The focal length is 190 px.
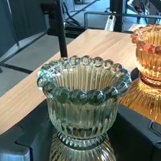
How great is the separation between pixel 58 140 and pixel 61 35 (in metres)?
0.080

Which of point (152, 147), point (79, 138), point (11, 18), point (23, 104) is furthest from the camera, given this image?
point (11, 18)

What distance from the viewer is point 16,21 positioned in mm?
2484

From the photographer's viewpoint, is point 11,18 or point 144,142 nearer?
point 144,142

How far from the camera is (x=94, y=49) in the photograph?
303mm

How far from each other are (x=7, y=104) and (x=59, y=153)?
0.141 meters

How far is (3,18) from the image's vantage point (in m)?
2.296

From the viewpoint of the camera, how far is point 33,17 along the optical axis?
2743 mm

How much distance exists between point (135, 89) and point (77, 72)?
0.201 feet

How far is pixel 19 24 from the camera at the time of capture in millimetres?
2550

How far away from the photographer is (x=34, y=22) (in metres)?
2.781

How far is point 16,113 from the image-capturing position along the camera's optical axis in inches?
7.82

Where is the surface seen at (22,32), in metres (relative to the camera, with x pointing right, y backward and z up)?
(-0.835, -2.630, 0.691)

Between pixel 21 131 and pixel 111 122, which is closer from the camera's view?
pixel 21 131

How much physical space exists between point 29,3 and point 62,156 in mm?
2848

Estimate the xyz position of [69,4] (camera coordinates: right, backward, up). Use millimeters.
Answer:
(-195, -3296, 1346)

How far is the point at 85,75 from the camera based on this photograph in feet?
0.330
